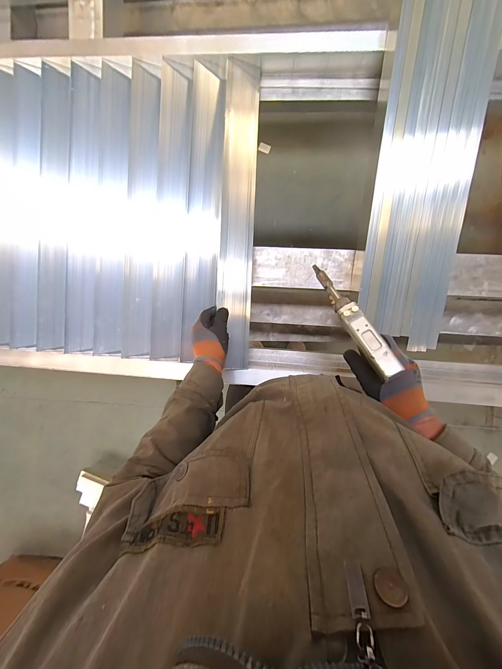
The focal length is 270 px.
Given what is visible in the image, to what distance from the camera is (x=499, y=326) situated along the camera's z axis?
0.773m

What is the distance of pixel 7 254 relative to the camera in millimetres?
669

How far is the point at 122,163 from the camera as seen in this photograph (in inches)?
25.57

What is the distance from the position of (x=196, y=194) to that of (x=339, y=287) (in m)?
0.411

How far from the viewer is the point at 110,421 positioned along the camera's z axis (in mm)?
1565

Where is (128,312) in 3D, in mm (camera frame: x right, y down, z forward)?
(-298, -54, 659)

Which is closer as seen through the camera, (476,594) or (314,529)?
(476,594)

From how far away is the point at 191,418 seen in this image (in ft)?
1.545

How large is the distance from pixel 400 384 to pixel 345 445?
212mm

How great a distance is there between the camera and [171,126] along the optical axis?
635mm

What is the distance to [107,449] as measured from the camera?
1.569 meters

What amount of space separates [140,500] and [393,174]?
688 millimetres

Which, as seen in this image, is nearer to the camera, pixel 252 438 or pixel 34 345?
pixel 252 438

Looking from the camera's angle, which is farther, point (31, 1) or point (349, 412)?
point (31, 1)

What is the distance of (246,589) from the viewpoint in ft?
0.557

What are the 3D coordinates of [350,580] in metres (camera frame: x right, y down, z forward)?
(0.060, 0.147, 0.162)

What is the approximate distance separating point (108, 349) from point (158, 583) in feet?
1.944

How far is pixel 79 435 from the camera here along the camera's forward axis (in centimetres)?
154.7

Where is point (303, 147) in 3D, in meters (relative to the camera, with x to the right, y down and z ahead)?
(0.261, -0.928, 1.346)

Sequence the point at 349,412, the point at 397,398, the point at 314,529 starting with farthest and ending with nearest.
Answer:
the point at 397,398, the point at 349,412, the point at 314,529

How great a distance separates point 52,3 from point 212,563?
163.9cm

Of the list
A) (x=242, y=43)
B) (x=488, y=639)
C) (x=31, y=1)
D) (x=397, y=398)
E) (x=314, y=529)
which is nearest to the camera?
(x=488, y=639)

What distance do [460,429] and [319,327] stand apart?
1022 millimetres
